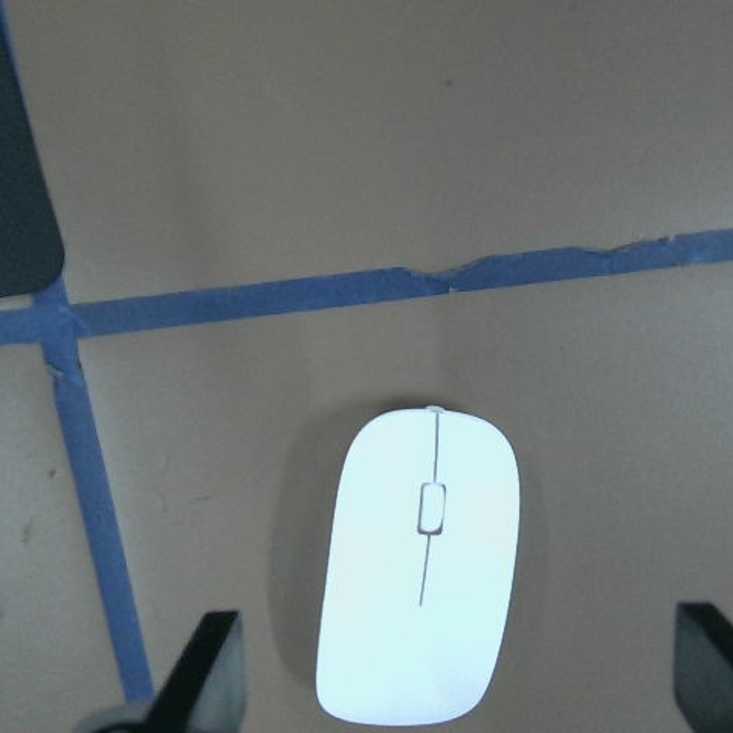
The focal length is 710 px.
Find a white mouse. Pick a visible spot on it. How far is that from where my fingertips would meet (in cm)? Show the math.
Where the fingertips would meet: pixel (453, 622), depth ~ 16.0 cm
White mouse: pixel (423, 535), depth ~ 21.3 cm
Forward = object depth - fingertip depth = 21.3 - 16.0 = 5.3 cm
Right of the fingertips ~ -0.5 cm
Down from the fingertips ~ -0.7 cm
Total distance = sqrt(forward**2 + right**2 + down**2) = sqrt(5.3**2 + (-0.5)**2 + (-0.7)**2) = 5.4 cm
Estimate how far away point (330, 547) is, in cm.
23.3
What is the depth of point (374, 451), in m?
0.209
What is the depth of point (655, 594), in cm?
25.1
